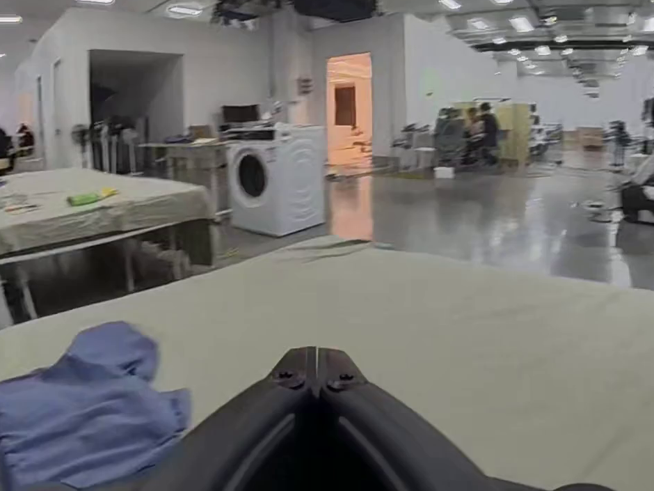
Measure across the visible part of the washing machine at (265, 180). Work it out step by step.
Real size ≈ 77.6 cm
Endpoints: (229, 180), (323, 180)
Apparent size = 323 - 229 = 94 px
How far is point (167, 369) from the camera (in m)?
0.593
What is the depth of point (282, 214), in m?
2.993
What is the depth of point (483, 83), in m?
7.755
